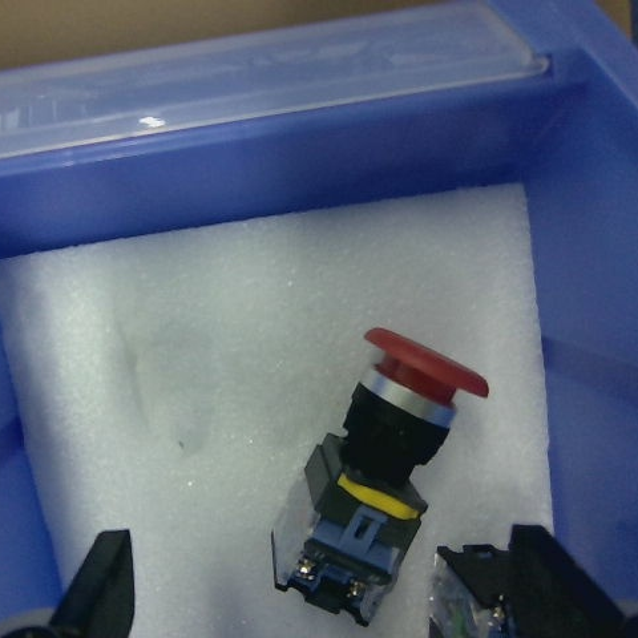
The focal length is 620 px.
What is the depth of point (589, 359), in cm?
17.7
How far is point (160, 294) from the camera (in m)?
0.200
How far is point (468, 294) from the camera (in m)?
0.202
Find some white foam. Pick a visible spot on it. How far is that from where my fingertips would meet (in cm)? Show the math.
Where the fingertips would meet: pixel (315, 542), depth ≈ 16.0 cm
White foam: pixel (186, 362), depth ≈ 20.2 cm
Forward = object depth - fingertip depth = 20.2 - 16.0 = 4.2 cm
Right of the fingertips ≈ -3.9 cm
Down from the fingertips ≈ -4.4 cm
Total distance = √(forward² + right² + down²) = √(4.2² + (-3.9)² + (-4.4)²) = 7.2 cm
